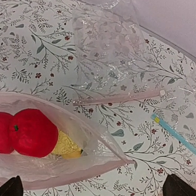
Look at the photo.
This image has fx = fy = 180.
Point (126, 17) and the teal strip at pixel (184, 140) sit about 42.1 cm from each other.
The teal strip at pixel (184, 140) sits 44.6 cm from the camera.
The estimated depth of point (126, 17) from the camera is 54.3 cm.
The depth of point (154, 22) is 54.3 cm.
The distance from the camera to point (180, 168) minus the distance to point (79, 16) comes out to -13.8 cm.
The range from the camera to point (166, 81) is 50.3 cm.
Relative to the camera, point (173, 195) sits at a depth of 8.1 cm.
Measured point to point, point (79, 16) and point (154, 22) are 25.3 cm apart.
